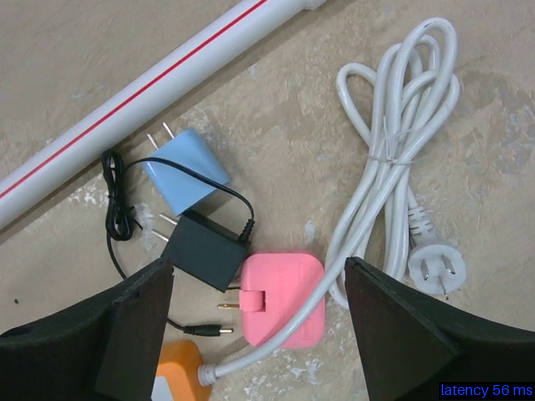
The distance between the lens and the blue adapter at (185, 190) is 0.228 m.
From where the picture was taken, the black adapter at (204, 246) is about 0.232 m away.
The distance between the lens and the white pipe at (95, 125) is 0.229 m.
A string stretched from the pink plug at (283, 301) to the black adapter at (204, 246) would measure 0.064 m.
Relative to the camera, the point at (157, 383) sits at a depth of 0.230 m.
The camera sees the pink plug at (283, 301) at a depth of 0.240 m.
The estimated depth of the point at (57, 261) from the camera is 0.261 m.
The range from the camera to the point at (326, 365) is 0.258 m.
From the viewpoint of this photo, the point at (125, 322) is 0.098 m away.
